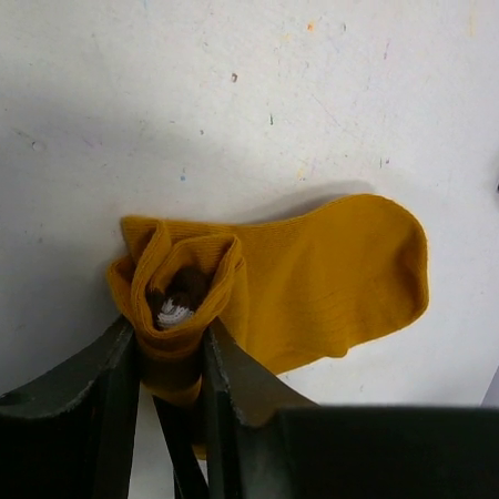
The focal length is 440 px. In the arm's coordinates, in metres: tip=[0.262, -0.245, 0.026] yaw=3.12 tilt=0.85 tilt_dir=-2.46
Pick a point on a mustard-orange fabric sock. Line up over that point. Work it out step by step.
Mustard-orange fabric sock: pixel (323, 282)
Spot straight below the gripper: (172, 320)
Gap right in the picture ≈ 0.084 m
Gap up in the picture ≈ -0.007 m (measured in the arm's xy plane; from this camera angle, the point appears above the landing spot)
Picture right, in the arm's axes = (cos(yaw), sin(yaw)) = (cos(3.12), sin(3.12)) = (-1.000, 0.022)
Picture up, in the arm's axes = (-sin(yaw), cos(yaw)) = (-0.022, -1.000)
Move = gap right × picture right + gap up × picture up = 0.084 × (-1.000, 0.022) + (-0.007) × (-0.022, -1.000) = (-0.084, 0.009) m
New position = tip + move = (0.262, -0.245) + (-0.084, 0.009) = (0.178, -0.236) m
Distance to move = √((-0.084)² + 0.009²) = 0.084 m
Lined up before moving (within 0.02 m)? 0.084 ≥ 0.02, so no
